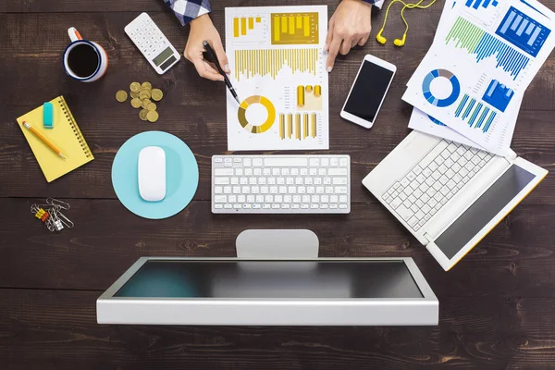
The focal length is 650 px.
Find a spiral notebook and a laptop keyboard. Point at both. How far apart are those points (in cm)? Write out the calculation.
Spiral notebook: pixel (58, 138), depth ≈ 133.0 cm
Laptop keyboard: pixel (434, 181), depth ≈ 127.4 cm
Difference across the image ≈ 76.6 cm
Depth difference = 133.0 - 127.4 = 5.6 cm
Total distance = sqrt(difference across the image^2 + depth difference^2) = sqrt(76.6^2 + 5.6^2) = 76.8 cm
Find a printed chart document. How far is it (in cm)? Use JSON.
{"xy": [277, 78], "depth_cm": 130.5}
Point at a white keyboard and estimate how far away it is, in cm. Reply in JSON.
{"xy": [280, 183], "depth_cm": 129.5}
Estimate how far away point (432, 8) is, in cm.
130.4
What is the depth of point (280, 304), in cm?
98.1
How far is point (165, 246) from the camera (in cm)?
133.2
